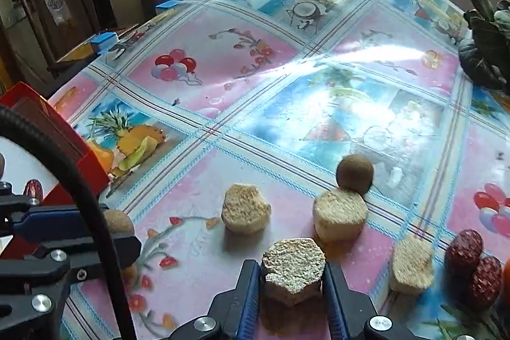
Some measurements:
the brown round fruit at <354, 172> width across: 20 millimeters
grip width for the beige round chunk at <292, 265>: 24 millimeters
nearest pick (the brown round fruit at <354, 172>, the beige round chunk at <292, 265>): the beige round chunk
